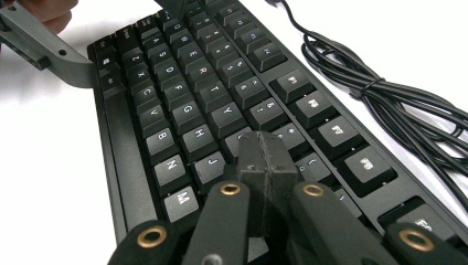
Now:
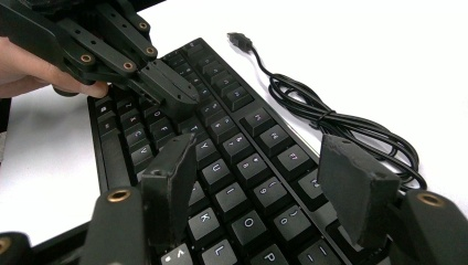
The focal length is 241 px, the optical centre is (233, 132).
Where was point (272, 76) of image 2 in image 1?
[307, 33]
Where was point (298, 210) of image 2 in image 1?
[345, 195]
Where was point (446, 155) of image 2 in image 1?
out of view
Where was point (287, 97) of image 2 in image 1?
[325, 59]
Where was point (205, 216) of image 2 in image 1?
hidden
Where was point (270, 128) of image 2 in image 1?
[309, 94]
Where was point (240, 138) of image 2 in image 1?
[271, 104]
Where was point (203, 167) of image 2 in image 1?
[227, 135]
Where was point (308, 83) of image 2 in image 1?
[348, 44]
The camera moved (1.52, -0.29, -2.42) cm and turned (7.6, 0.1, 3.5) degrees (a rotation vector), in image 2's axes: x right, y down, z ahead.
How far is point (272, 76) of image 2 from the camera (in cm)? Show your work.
In image 1: (307, 33)
Lens distortion: small
Corrected for the turn = (307, 33) rotated by (-7.6, -0.1, -3.5) degrees = (298, 65)
Parallax in x = 298 - 272 = 26 px
Pixels from centre = 298 - 233 = 65 px
Depth = (focal length × move right - pixels from centre × move ahead) / parallax = (241 × 1.52 - 65 × (-2.42)) / 26 = (366.32 - (-157.3)) / 26 = 523.62 / 26 = 20.1 cm
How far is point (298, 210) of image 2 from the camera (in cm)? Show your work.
In image 1: (345, 195)
Lens distortion: small
Corrected for the turn = (345, 195) rotated by (-7.6, -0.1, -3.5) degrees = (354, 223)
Parallax in x = 354 - 298 = 56 px
Pixels from centre = 354 - 233 = 121 px
Depth = (focal length × move right - pixels from centre × move ahead) / parallax = (241 × 1.52 - 121 × (-2.42)) / 56 = (366.32 - (-292.82)) / 56 = 659.14 / 56 = 11.8 cm
